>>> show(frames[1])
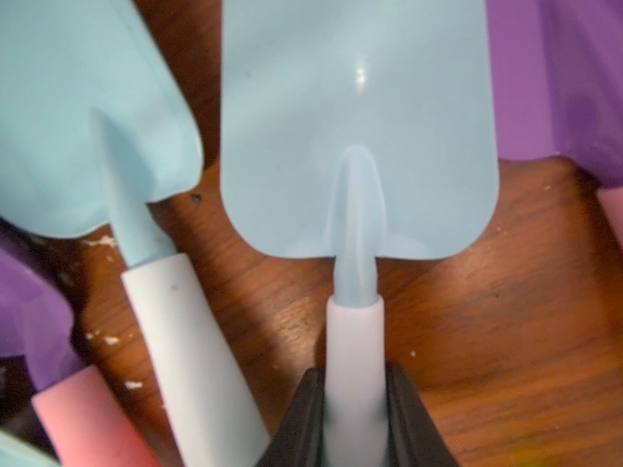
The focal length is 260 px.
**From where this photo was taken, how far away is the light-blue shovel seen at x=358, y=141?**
0.075 m from the camera.

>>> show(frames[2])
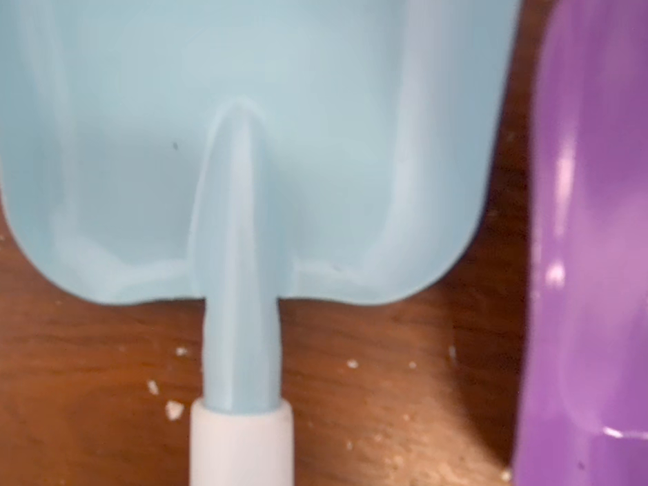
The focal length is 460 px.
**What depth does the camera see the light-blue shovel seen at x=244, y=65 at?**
I'd estimate 0.082 m.

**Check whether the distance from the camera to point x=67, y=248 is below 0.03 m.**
nope

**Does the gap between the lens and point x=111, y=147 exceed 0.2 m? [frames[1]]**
nope

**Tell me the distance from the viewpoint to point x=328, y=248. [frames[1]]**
0.081 m, roughly.

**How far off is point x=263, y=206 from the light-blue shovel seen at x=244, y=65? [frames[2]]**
Best guess: 0.023 m.

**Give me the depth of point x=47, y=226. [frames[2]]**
0.075 m or so.

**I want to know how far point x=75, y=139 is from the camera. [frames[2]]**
Somewhere near 0.076 m.

